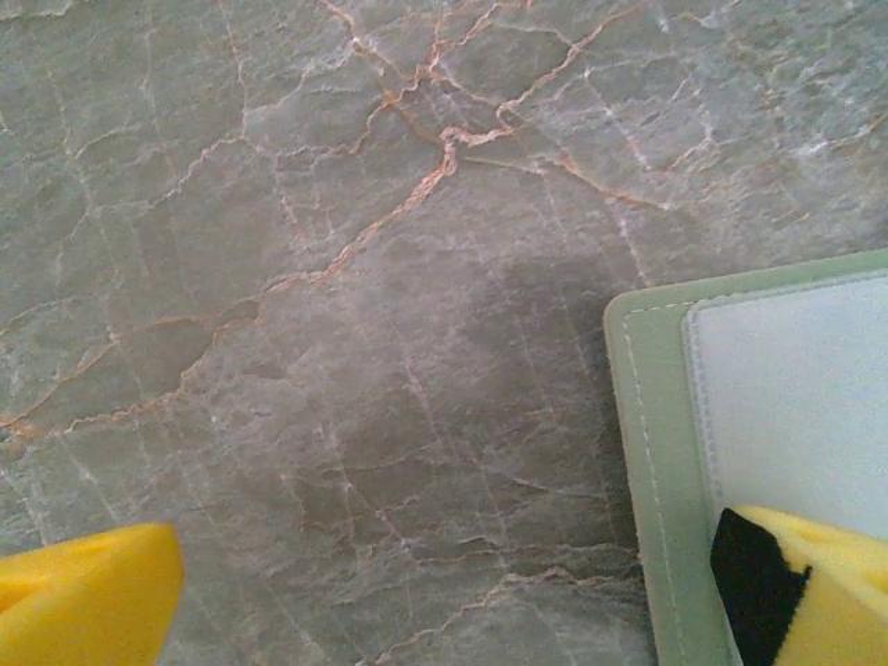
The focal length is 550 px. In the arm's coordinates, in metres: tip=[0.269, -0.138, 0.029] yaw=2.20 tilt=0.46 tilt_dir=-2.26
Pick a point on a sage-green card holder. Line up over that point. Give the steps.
Sage-green card holder: pixel (751, 378)
Where the gripper would land: (456, 500)
Error right in the image ≈ 0.056 m
Error up in the image ≈ 0.026 m
Image right, in the arm's axes = (cos(yaw), sin(yaw)) = (cos(2.20), sin(2.20)) = (-0.589, 0.808)
Image up, in the arm's axes = (-sin(yaw), cos(yaw)) = (-0.808, -0.589)
Move = error right · image right + error up · image up = 0.056 · (-0.589, 0.808) + 0.026 · (-0.808, -0.589) = (-0.054, 0.030) m
New position = tip + move = (0.269, -0.138) + (-0.054, 0.030) = (0.215, -0.108) m
Distance to move = √((-0.054)² + 0.030²) = 0.062 m
Lined up already (within 0.02 m)? 0.062 ≥ 0.02, so no
